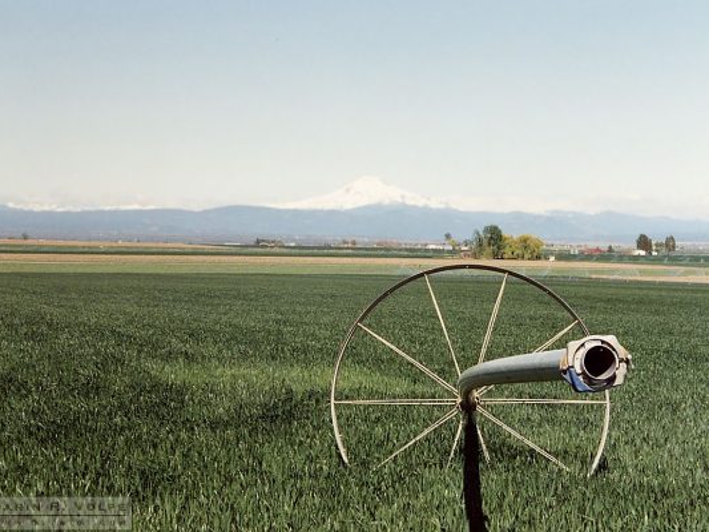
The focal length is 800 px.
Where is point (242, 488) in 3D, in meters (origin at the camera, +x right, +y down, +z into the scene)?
(-1.17, 2.32, 8.31)

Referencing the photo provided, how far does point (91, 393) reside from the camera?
1386 cm

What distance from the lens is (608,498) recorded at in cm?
800

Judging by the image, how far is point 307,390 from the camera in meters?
14.4

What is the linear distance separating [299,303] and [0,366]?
26495mm

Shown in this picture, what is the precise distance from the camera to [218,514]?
7.40m

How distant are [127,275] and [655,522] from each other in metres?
76.2

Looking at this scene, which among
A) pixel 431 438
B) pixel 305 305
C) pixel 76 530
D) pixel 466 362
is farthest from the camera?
pixel 305 305

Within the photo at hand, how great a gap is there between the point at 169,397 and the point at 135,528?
652cm

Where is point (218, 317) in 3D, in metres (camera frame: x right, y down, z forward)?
(-5.54, 2.09, 32.53)

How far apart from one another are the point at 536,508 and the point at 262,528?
8.40 feet

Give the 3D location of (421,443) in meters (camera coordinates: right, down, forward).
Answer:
(0.85, 2.28, 10.23)

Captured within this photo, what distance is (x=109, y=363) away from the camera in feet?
57.6

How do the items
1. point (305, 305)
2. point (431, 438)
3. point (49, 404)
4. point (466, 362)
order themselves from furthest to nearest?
point (305, 305), point (466, 362), point (49, 404), point (431, 438)

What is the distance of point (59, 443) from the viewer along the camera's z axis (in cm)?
1019

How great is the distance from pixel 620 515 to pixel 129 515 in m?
4.62

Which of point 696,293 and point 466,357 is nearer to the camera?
point 466,357

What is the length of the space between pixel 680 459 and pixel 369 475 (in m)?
3.97

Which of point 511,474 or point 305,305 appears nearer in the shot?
point 511,474

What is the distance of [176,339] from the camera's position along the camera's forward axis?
23.2 m

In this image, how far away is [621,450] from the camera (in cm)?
1015

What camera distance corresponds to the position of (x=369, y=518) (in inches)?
287

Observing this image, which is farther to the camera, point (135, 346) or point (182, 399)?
point (135, 346)
